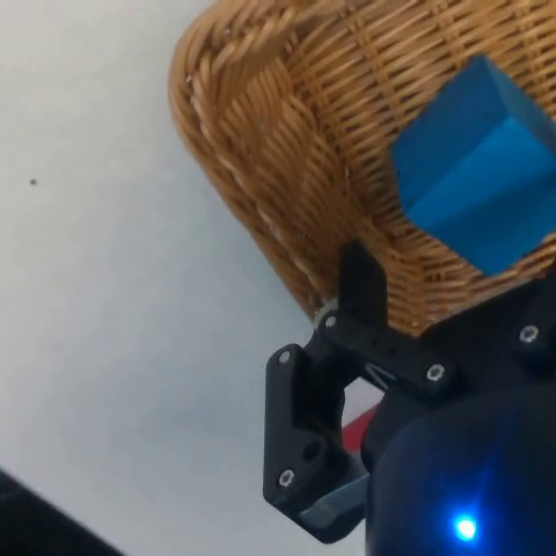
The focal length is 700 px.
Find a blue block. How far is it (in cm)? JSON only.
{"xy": [490, 174], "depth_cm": 23.8}
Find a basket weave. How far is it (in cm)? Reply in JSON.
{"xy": [294, 93], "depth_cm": 27.4}
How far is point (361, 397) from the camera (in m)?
0.42
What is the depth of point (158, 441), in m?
0.44
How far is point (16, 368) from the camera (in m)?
0.39
